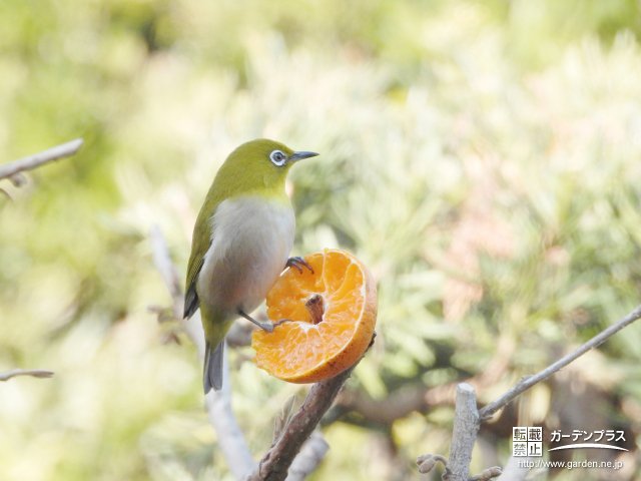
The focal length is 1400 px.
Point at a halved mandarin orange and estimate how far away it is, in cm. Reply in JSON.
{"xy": [318, 319], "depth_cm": 52.4}
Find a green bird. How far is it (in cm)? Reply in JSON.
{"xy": [240, 245], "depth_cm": 58.2}
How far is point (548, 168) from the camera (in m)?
0.743
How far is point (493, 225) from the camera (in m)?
0.756
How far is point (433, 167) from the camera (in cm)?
78.2
